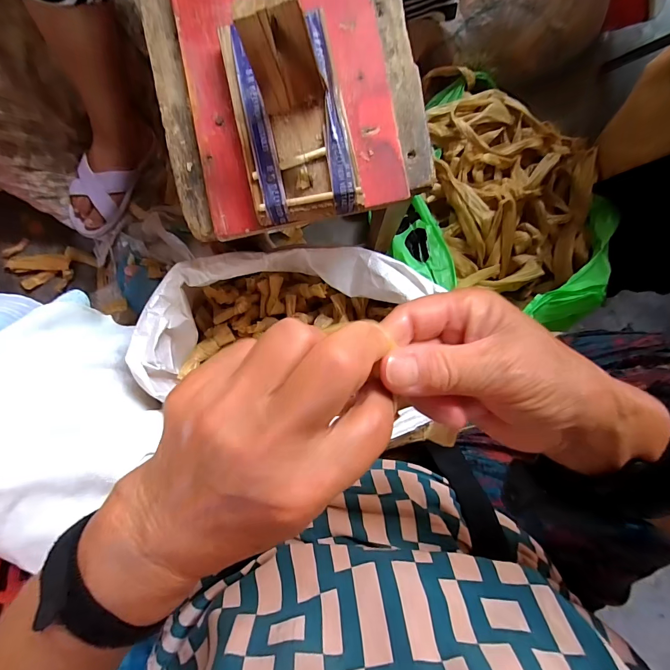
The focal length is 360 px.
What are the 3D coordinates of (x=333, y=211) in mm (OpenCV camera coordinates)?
(-1, -101, 296)

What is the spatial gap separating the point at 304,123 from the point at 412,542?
1.132ft

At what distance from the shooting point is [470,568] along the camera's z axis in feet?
0.83

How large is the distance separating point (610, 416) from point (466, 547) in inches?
7.23

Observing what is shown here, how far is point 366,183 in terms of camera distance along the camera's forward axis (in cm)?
30.5

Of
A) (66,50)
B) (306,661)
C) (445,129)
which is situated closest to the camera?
(306,661)

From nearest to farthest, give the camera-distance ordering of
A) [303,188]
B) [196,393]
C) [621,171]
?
[196,393] < [303,188] < [621,171]

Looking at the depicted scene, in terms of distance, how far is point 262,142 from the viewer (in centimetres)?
28.4

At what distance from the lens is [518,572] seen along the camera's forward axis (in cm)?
24.8

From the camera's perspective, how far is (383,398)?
0.522 feet

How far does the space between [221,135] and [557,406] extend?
31.8 centimetres

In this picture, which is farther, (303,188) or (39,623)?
(303,188)

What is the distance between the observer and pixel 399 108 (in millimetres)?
316

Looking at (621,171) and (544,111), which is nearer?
(621,171)

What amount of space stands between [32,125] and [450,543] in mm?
836

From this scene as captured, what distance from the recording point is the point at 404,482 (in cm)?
32.9

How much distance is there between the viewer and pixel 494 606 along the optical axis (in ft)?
0.78

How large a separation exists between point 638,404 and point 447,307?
0.10 meters

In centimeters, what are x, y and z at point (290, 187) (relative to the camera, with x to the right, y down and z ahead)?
(-3.5, -11.7, 28.6)

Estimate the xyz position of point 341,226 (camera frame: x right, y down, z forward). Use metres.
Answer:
(0.014, -0.220, 0.736)

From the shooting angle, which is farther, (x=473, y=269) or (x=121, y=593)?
(x=473, y=269)

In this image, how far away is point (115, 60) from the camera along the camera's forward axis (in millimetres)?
540

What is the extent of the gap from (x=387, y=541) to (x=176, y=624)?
0.579 ft
